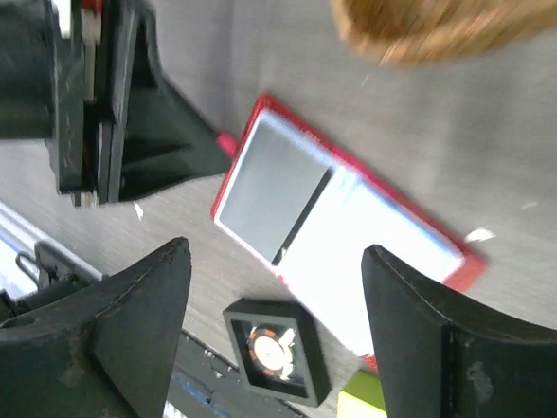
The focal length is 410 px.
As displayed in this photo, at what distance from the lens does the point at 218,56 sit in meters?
0.267

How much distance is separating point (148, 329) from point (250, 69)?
0.192 m

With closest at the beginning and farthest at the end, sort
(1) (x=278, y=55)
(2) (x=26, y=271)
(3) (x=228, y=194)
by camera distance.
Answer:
1. (1) (x=278, y=55)
2. (3) (x=228, y=194)
3. (2) (x=26, y=271)

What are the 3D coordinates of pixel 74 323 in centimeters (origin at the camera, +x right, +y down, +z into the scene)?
(-3.7, 2.1, 7.4)

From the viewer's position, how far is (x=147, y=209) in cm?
36.1

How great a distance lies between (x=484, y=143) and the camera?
0.189 meters

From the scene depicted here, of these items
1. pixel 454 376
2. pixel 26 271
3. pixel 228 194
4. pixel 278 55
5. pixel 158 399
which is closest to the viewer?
pixel 454 376

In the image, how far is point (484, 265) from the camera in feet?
0.671

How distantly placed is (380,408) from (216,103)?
0.220m

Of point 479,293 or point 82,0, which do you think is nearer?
point 82,0

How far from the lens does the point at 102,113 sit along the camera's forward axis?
7.22 inches

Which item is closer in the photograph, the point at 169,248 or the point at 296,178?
the point at 169,248

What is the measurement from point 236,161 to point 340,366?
6.18 inches

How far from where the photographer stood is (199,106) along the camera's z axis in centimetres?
28.9

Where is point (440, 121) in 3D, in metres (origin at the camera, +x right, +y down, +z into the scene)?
(0.079, -0.043, 0.198)

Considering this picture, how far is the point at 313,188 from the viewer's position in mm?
241

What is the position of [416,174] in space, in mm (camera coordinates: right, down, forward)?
(72, -18, 213)

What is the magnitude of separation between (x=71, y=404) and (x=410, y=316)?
0.229ft

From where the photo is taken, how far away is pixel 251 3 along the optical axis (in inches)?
9.46

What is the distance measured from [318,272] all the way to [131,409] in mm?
175

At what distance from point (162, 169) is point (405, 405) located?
18.0 cm

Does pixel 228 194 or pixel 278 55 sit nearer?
pixel 278 55

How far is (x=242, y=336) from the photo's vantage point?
0.313 m
